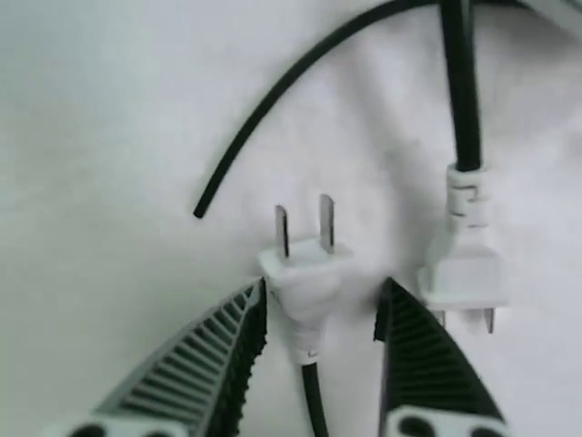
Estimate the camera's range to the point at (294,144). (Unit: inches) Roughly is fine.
Roughly 5in.
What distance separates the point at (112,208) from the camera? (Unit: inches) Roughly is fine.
Roughly 5in from the viewpoint.
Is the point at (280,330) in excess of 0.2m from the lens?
No
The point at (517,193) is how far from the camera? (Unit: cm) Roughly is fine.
About 12cm from the camera.
